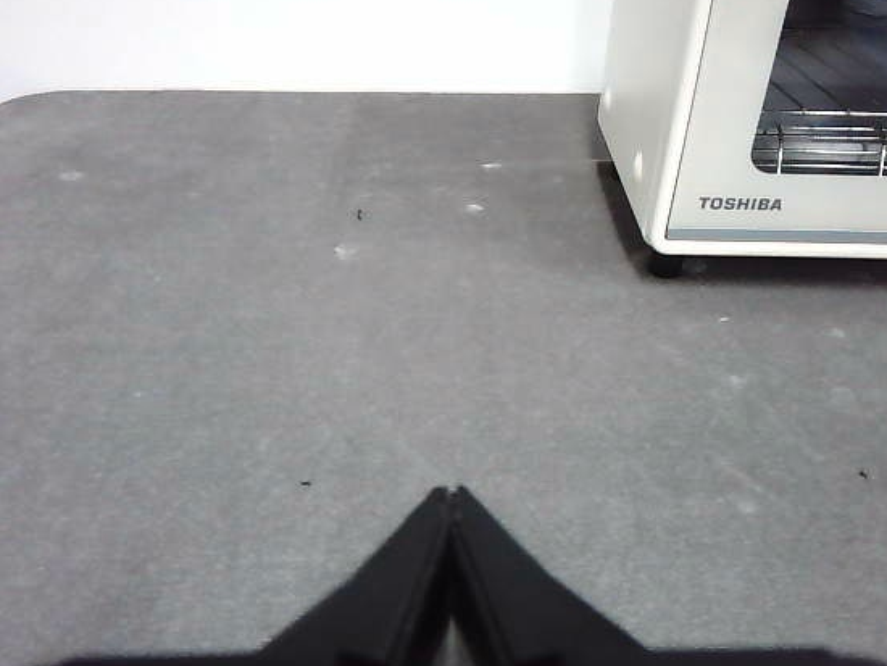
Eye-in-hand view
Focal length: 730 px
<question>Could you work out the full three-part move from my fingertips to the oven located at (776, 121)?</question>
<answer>15.3 cm right, then 5.7 cm up, then 25.9 cm forward</answer>
